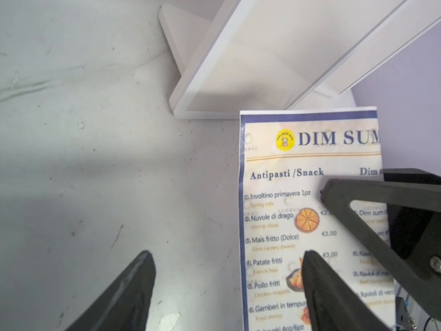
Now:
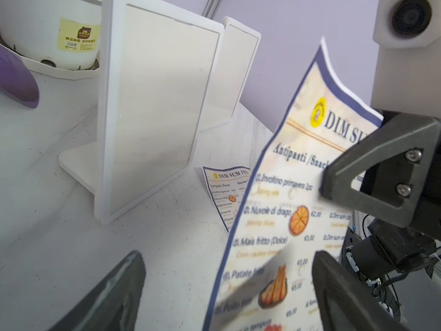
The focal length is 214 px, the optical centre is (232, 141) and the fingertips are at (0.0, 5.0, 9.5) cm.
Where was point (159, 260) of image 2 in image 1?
[211, 199]
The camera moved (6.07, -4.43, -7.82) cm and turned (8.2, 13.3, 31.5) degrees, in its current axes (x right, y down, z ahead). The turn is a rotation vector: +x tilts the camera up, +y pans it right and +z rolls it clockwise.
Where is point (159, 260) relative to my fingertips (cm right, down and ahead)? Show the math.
In image 1: (211, 199)
Lens distortion: small
Without the rotation = (211, 199) rotated by (-8.2, -13.3, -31.5) degrees = (205, 251)
Parallax in x = 205 - 159 = 46 px
Pixels from centre = 205 - 232 = -27 px
Depth = (focal length * move right - pixels from centre * move ahead) / parallax = (214 * 6.07 - (-27) * (-7.82)) / 46 = (1298.98 - 211.14) / 46 = 1087.84 / 46 = 23.6 cm
Right of the camera ≈ -8.1 cm
Down from the camera ≈ 12.2 cm
Offset = (right, down, depth) - fingertips = (-8.1, 12.2, 23.6) - (0.0, 5.0, 9.5) = (-8.1, 7.2, 14.1) cm
Between the fingers? no
